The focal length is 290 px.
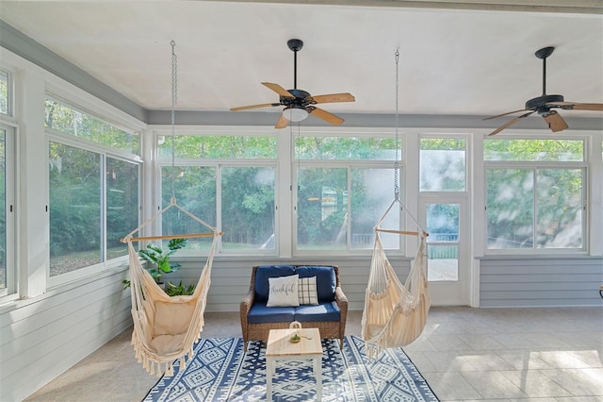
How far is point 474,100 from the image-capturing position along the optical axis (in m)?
3.75

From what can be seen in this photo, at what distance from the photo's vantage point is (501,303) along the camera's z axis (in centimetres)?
442

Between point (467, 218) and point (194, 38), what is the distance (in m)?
4.30

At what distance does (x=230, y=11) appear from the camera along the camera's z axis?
2.03 m

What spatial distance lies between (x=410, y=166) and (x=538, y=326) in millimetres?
2585

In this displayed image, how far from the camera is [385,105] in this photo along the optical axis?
3.96 meters

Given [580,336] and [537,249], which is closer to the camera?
[580,336]

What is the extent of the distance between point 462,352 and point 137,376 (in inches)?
123

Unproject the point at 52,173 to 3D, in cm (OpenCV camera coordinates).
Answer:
(-225, -25, 265)

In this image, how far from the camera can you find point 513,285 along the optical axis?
174 inches

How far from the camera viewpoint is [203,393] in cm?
234

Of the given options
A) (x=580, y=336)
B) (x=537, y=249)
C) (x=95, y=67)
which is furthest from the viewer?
(x=537, y=249)

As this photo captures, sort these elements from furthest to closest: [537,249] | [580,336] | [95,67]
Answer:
[537,249]
[580,336]
[95,67]

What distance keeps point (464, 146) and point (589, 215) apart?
2.17m

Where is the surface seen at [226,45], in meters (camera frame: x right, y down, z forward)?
(-0.63, -1.30, 2.46)

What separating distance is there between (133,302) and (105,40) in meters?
2.12

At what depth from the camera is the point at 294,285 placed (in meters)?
3.41

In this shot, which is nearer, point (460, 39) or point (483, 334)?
point (460, 39)

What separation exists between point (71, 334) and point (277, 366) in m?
1.94

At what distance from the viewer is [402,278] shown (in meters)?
4.36

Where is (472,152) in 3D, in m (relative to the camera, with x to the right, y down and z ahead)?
(2.57, -0.73, 4.40)

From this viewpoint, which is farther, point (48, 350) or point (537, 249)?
point (537, 249)

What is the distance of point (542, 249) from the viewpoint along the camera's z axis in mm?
4504
